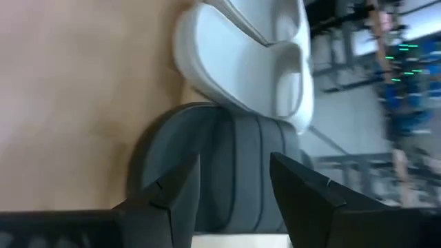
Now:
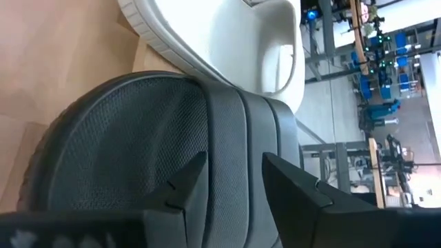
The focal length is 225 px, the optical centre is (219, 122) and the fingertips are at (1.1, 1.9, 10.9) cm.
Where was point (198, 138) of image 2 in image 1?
[226, 153]
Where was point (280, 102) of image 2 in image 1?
[288, 123]
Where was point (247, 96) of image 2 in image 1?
[261, 120]
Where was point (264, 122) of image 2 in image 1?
[274, 140]
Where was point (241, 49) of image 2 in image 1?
[259, 82]
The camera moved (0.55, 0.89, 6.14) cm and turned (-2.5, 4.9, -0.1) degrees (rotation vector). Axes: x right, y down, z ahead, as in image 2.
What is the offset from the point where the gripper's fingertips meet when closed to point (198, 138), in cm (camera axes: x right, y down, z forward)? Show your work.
In image 1: (226, 153)
Lens distortion: small
With the camera's turn undone = (226, 153) rotated by (2.5, -4.9, 0.1) degrees = (207, 143)
Parallax in x = 207 - 198 = 9 px, too small to triangulate
Depth by eye ≈ 11.1 cm
Right of the camera = (x - centre x) × depth / focal length = (198 - 219) × 11.1 / 225 = -1.0 cm
Down from the camera = (y - centre y) × depth / focal length = (138 - 122) × 11.1 / 225 = 0.8 cm
From the fingertips = (right, down, depth) - fingertips = (-1.0, 0.8, 11.1) - (1.1, 1.9, 10.9) = (-2.1, -1.1, 0.2) cm
Between the fingers? maybe
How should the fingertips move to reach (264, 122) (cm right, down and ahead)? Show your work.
In image 1: (274, 140)
Lens distortion: small, but the shift is too small to rely on once the turn is undone
Depth by eye ≈ 13.5 cm
Right of the camera = (x - centre x) × depth / focal length = (264 - 219) × 13.5 / 225 = 2.7 cm
Down from the camera = (y - centre y) × depth / focal length = (122 - 122) × 13.5 / 225 = 0.0 cm
From the fingertips = (right, down, depth) - fingertips = (2.7, 0.0, 13.5) - (1.1, 1.9, 10.9) = (1.6, -1.9, 2.6) cm
Between the fingers? no
